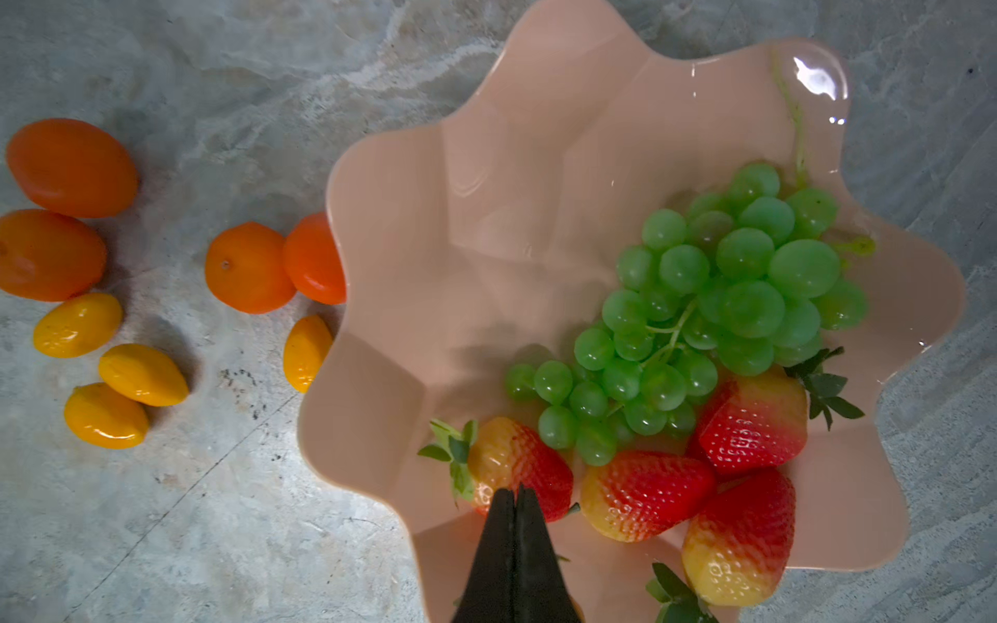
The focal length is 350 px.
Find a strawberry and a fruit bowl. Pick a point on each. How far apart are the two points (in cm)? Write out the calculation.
Strawberry: pixel (645, 491), depth ≈ 15.2 cm
Fruit bowl: pixel (489, 208), depth ≈ 16.8 cm
Difference across the image ≈ 13.7 cm
Depth difference = 16.8 - 15.2 = 1.6 cm
Straight-line distance = sqrt(difference across the image^2 + depth difference^2) = sqrt(13.7^2 + 1.6^2) = 13.8 cm
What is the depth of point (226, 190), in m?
0.19
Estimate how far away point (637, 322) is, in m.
0.15
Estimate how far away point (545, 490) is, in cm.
15.9
